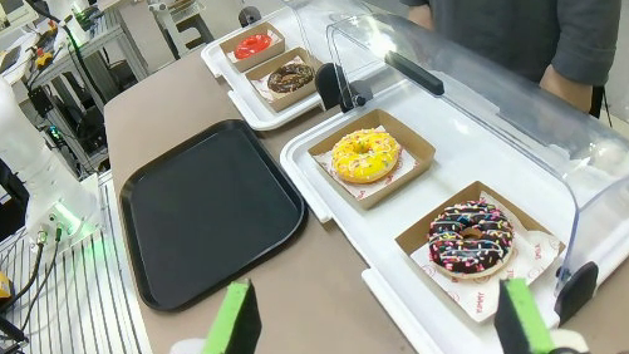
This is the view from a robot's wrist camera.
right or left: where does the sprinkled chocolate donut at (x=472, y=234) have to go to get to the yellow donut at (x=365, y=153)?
left
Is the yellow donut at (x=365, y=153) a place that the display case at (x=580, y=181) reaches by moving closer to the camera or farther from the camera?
farther
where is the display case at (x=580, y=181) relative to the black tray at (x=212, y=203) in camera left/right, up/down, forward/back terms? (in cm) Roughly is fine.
right 39 cm, then up 6 cm, then back 34 cm
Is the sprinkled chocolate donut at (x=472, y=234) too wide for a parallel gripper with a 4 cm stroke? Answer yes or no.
yes
